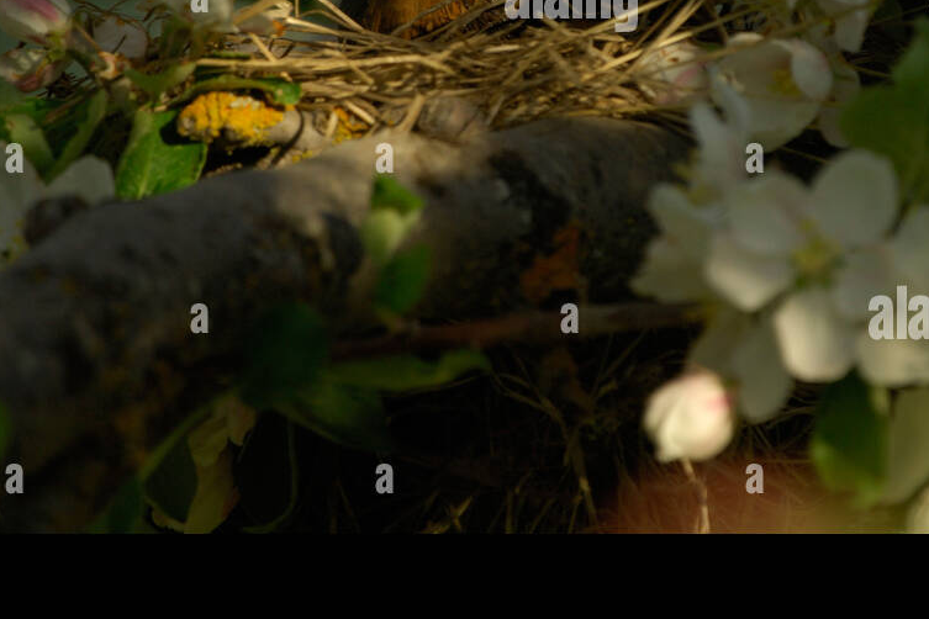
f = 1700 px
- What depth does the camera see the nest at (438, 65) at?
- 312 millimetres
